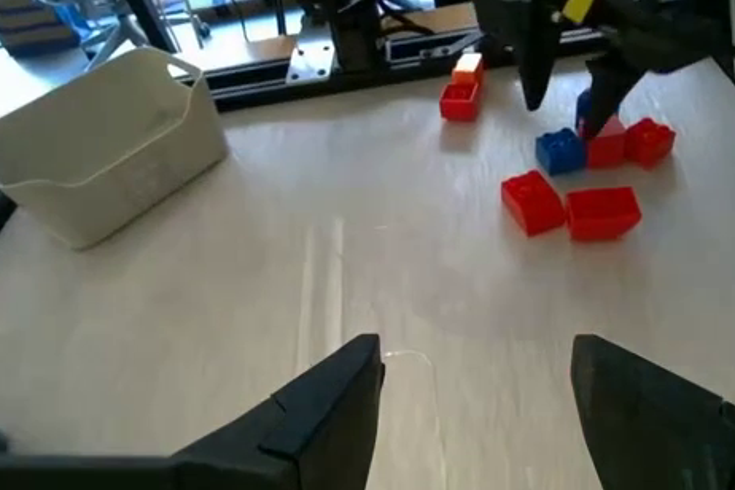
Would the grey bin at (101, 126) make it through a 0.082 metres-wide passage?
Answer:
No.
Would a 0.1 metres slot accommodate the red blocks at (576, 202) widthwise?
Answer:
Yes.
I'd like the distance from the camera to the red blocks at (576, 202).
Answer:
About 0.37 metres.
